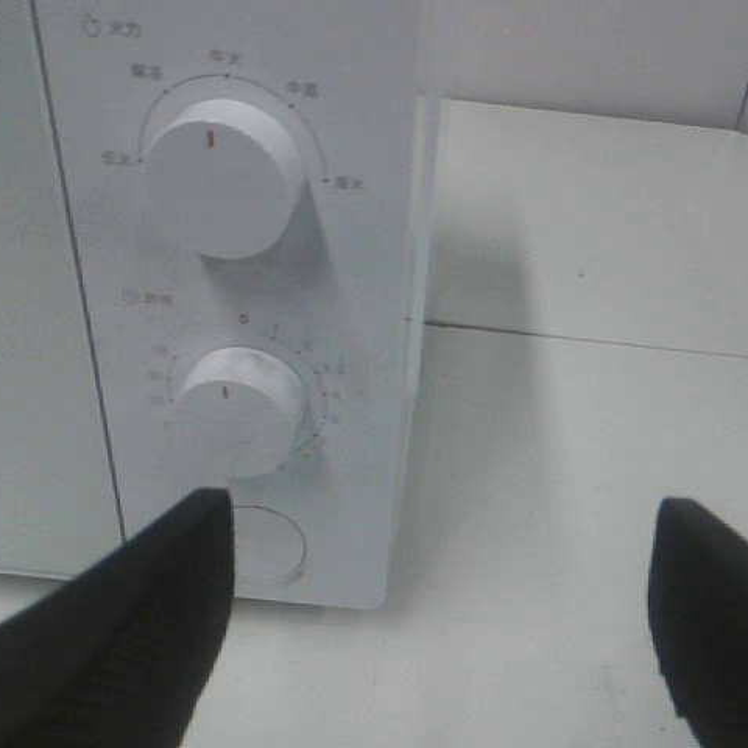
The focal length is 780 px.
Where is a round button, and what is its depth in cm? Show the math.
Location: (226, 178)
Edges: (185, 247), (258, 110)
Apparent size = √((258 − 185)² + (247 − 110)²) = 155 px
Actual size ≈ 4.0 cm
Depth = focal length × actual size / apparent size = 780 × 4.0 / 155 = 20.1 cm
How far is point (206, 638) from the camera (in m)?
0.104
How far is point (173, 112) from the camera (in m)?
0.201
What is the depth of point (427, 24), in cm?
19.6
